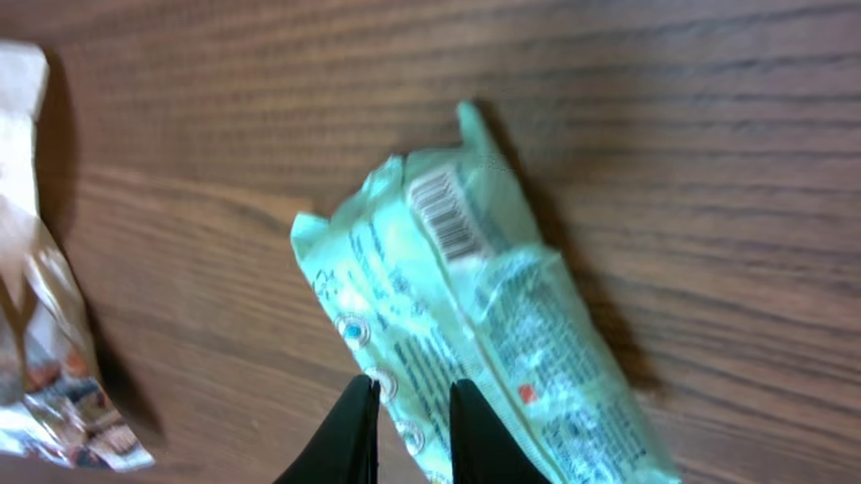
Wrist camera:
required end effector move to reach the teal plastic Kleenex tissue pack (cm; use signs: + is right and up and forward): (0, 2, 2)
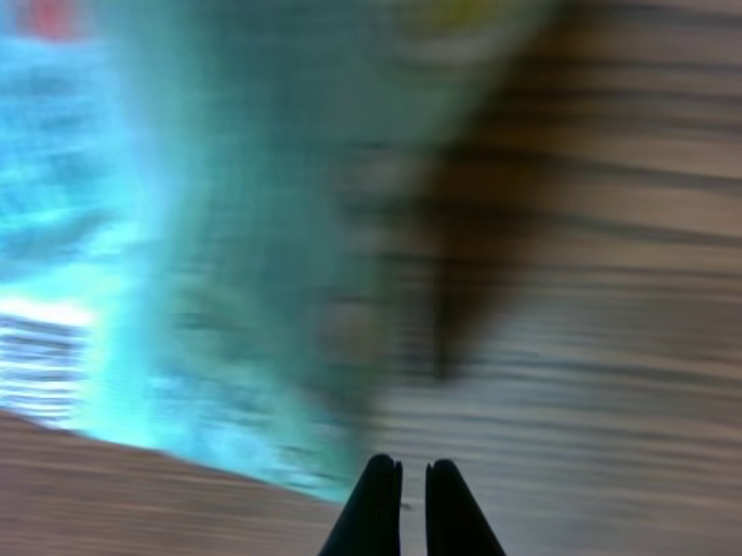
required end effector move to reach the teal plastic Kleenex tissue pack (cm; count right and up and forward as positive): (-4, 6, 2)
